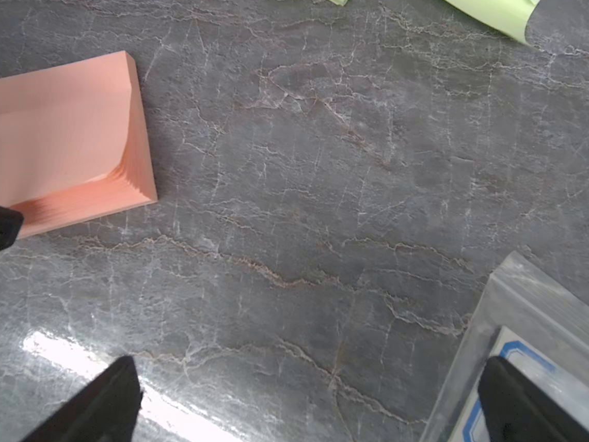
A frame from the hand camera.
The camera sees the spot at (303, 87) at a depth of 0.189 m.
Ranking the spot at (97, 194) and the spot at (139, 87) by depth, the farther comes out as the spot at (139, 87).
Measured from the camera, the spot at (240, 117) is 0.188 m away.
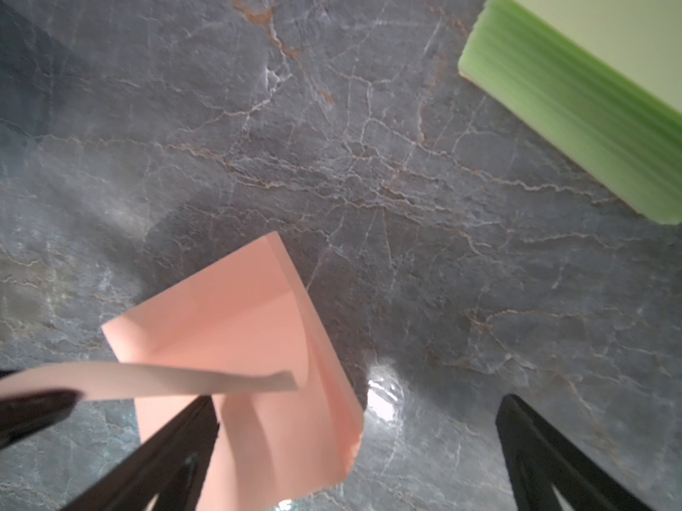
The camera sees the spot at (96, 489) at a depth of 0.064 m.
Ranking the spot at (213, 26) and the spot at (47, 437) by depth, the farther comes out as the spot at (47, 437).
Measured from the camera, the spot at (477, 393) is 0.107 m away.
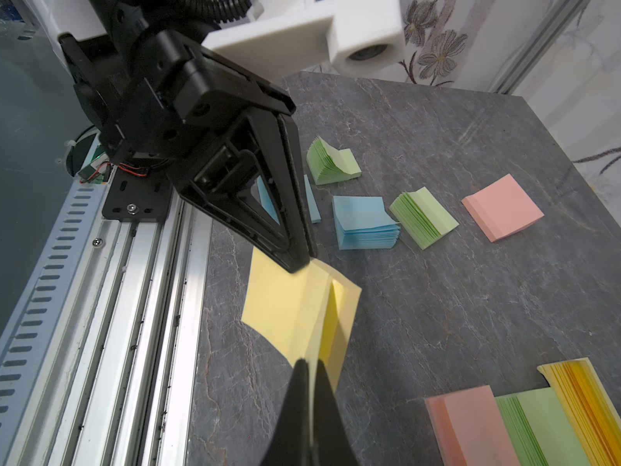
The camera sees the spot at (519, 378) at a depth of 0.318 m.
Ranking the spot at (386, 376) and the spot at (162, 129) by depth, the farther comes out as the spot at (386, 376).
Measured from the camera, the spot at (198, 376) is 0.266 m away.
